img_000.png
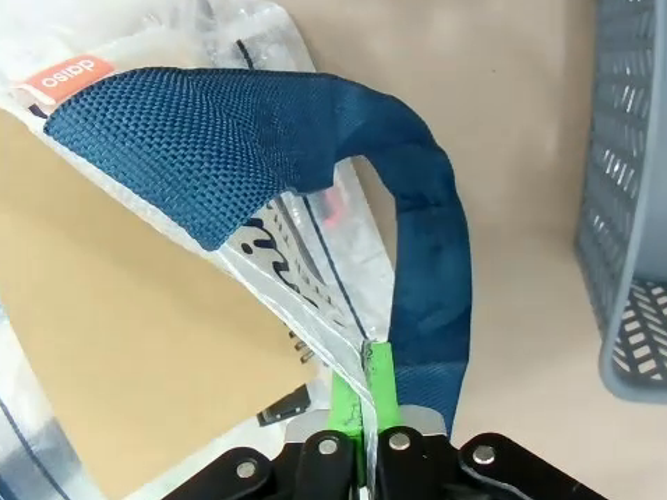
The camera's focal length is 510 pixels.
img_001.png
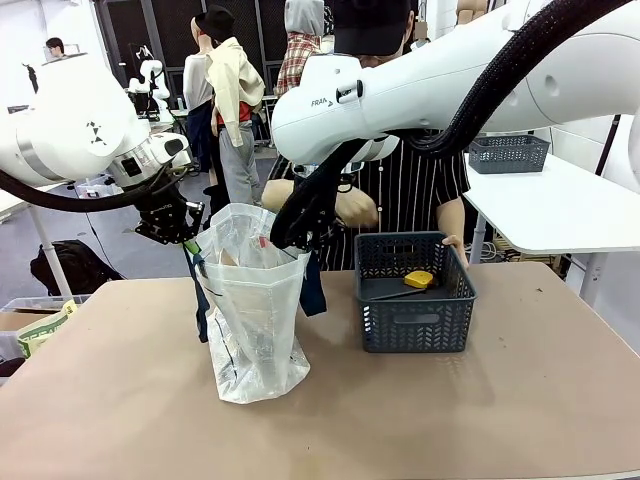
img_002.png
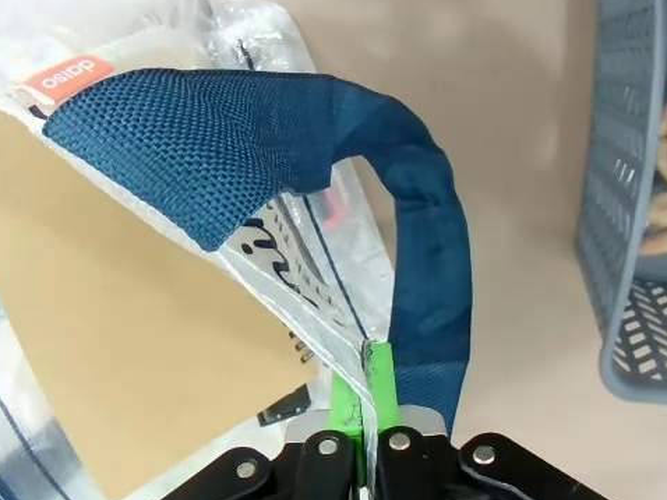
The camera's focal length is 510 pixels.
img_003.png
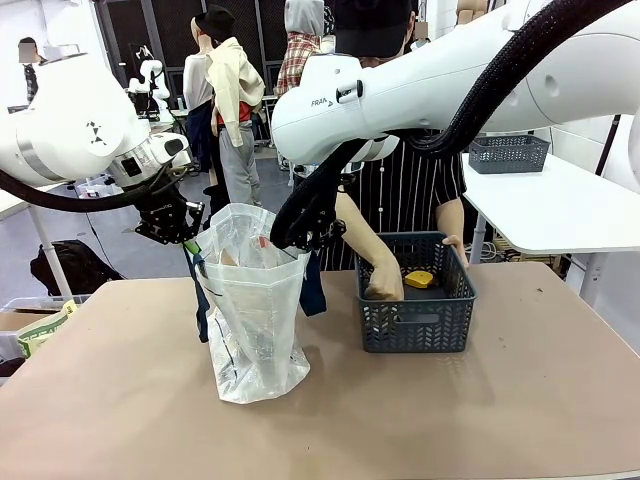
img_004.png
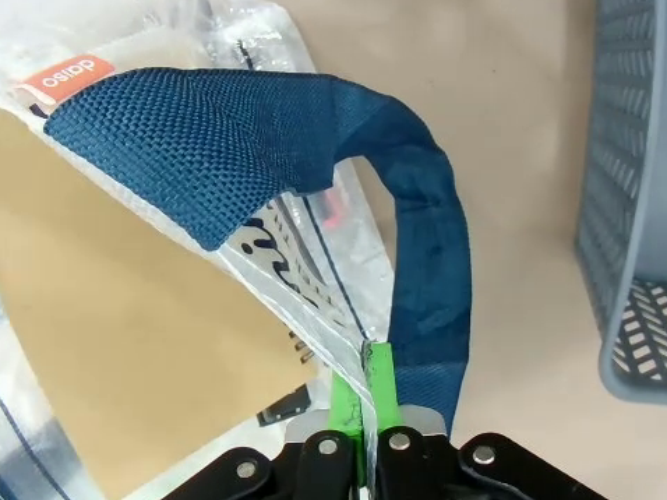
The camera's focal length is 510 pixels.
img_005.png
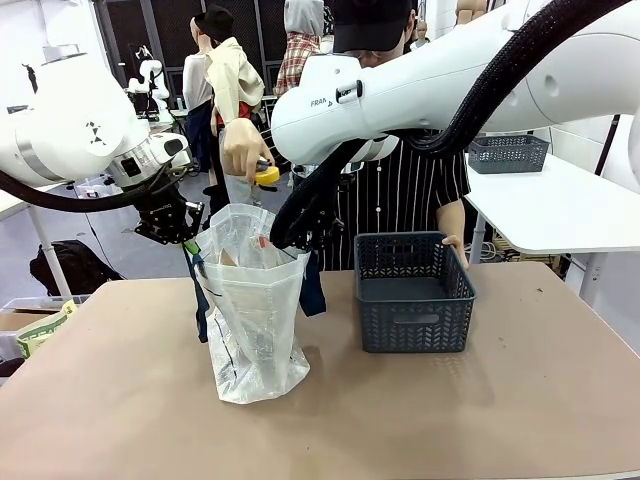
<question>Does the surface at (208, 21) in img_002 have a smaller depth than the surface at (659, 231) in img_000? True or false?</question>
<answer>false</answer>
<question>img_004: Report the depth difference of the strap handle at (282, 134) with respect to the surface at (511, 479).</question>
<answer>2.1 inches</answer>
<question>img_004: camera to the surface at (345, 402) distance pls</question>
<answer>4.9 inches</answer>
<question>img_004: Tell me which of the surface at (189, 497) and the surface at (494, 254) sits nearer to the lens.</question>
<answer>the surface at (189, 497)</answer>
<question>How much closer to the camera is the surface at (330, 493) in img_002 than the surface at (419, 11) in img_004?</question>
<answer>7.5 inches</answer>
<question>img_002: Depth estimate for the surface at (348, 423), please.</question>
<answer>4.6 inches</answer>
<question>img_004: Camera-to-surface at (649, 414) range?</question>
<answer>11.9 inches</answer>
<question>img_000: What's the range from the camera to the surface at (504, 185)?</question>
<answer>12.0 inches</answer>
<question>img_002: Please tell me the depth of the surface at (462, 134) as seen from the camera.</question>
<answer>12.1 inches</answer>
